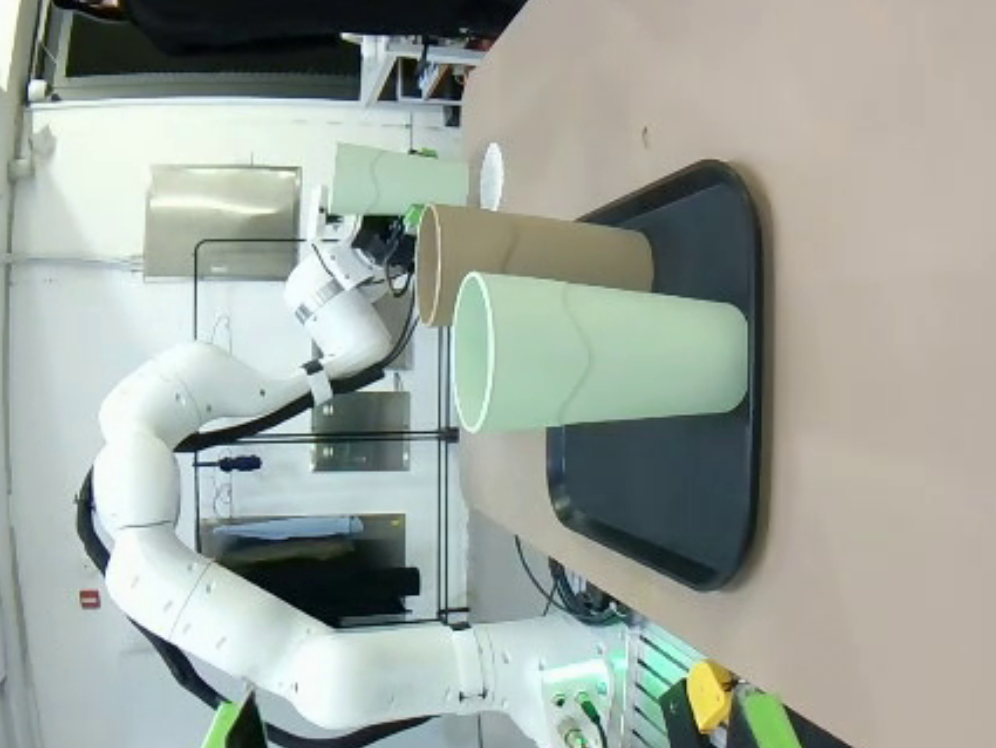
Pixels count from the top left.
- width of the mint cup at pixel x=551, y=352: 7.2 cm
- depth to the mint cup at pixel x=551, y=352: 42.4 cm
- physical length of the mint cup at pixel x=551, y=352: 17.1 cm
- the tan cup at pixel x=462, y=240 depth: 53.8 cm
